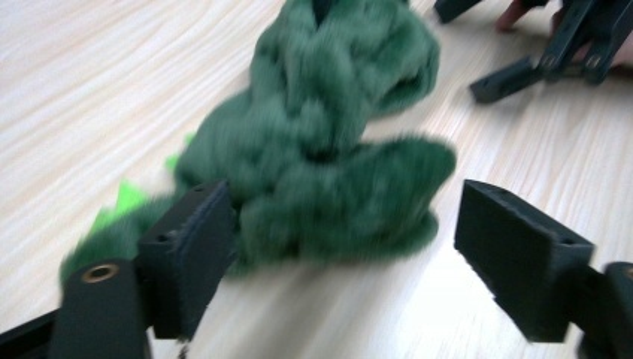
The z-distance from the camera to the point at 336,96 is 157 millimeters.
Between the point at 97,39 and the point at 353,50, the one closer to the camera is the point at 353,50.
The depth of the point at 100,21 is 253 millimeters.
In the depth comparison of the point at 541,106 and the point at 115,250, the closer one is the point at 115,250.
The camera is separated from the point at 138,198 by 178 millimeters.
